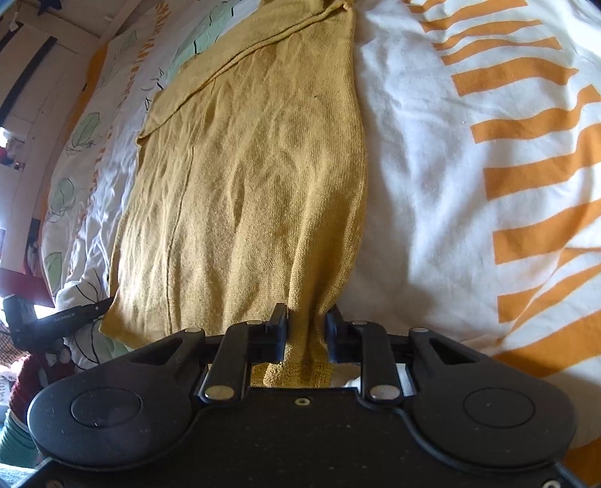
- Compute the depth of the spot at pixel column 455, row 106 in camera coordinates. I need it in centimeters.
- About 12.9 cm.
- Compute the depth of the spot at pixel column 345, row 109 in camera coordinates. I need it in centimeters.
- About 16.9 cm.
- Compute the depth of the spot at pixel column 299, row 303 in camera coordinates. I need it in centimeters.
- About 13.5 cm.
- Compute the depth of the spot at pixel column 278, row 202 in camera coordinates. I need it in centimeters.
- About 18.4 cm.
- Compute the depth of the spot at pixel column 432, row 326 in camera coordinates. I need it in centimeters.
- About 12.2 cm.
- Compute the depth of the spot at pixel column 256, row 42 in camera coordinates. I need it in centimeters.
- About 25.7 cm.
